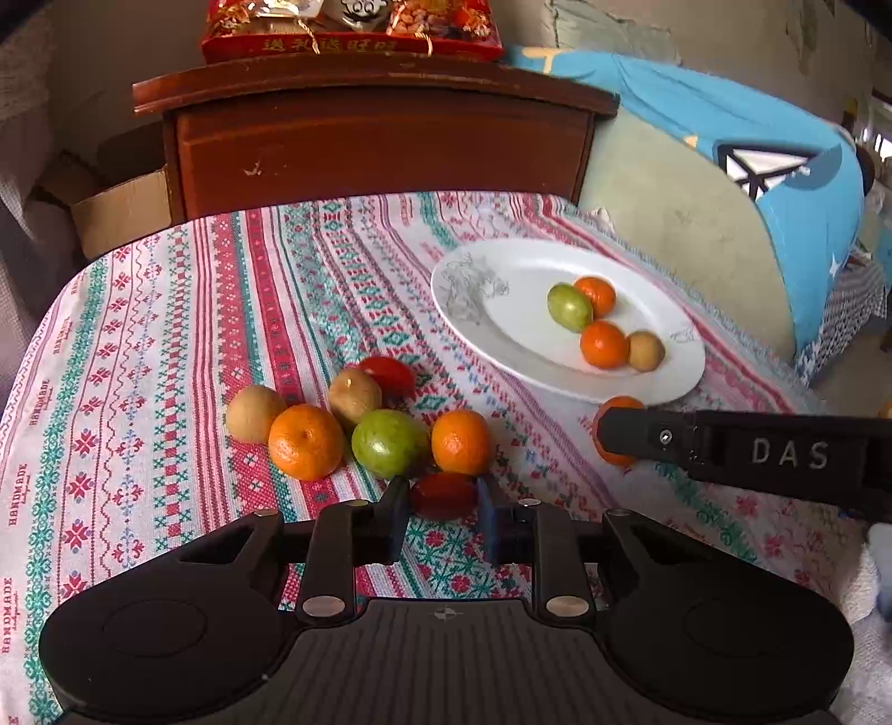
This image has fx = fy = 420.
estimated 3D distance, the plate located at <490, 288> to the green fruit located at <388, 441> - 17.4 cm
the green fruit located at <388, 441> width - 2.9 cm
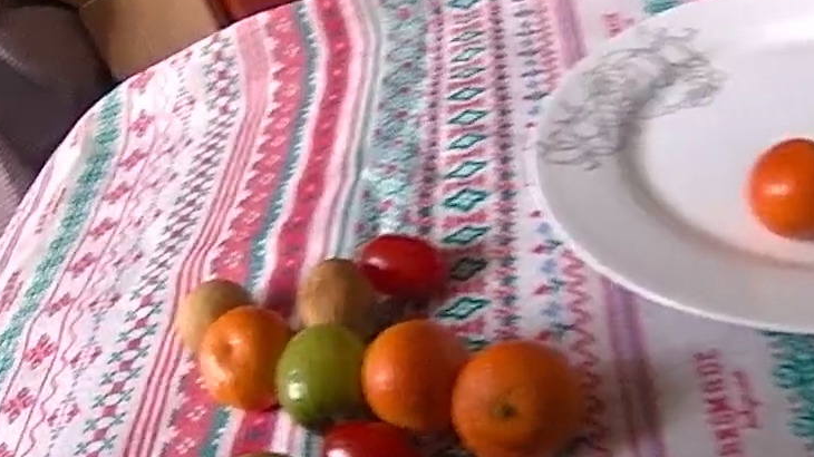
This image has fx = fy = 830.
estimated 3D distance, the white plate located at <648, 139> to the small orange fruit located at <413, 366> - 12.8 cm
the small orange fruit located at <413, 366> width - 2.5 cm
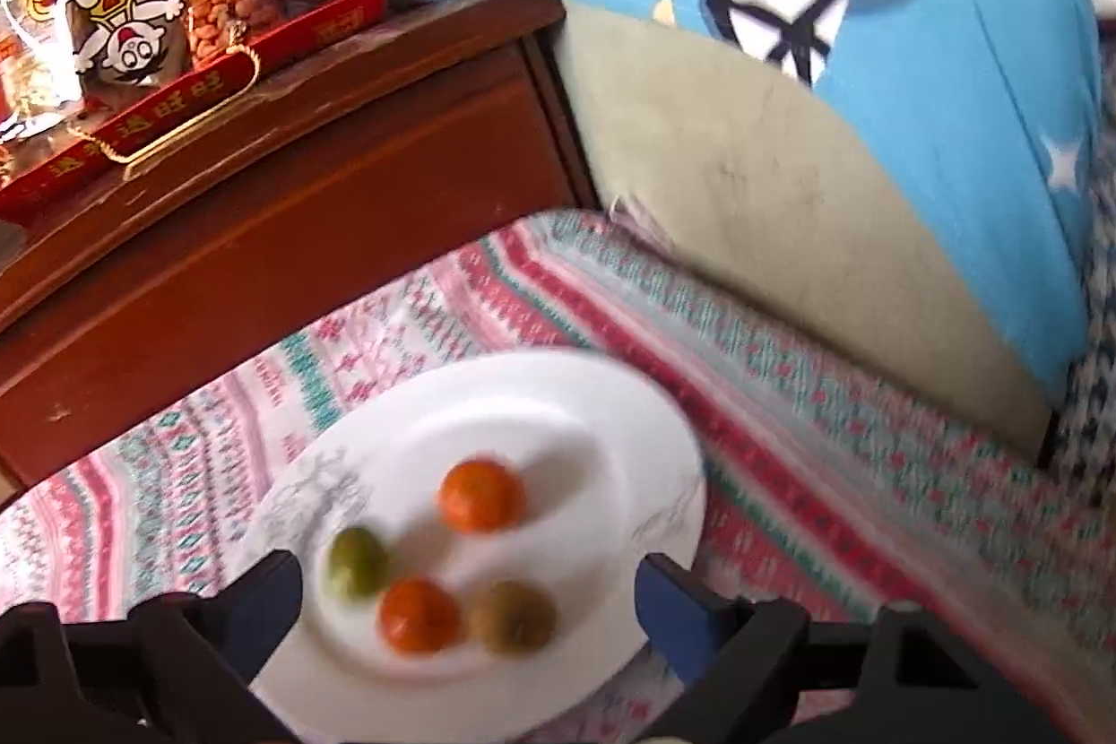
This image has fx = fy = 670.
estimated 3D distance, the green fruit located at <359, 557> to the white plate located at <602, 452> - 10.8 cm
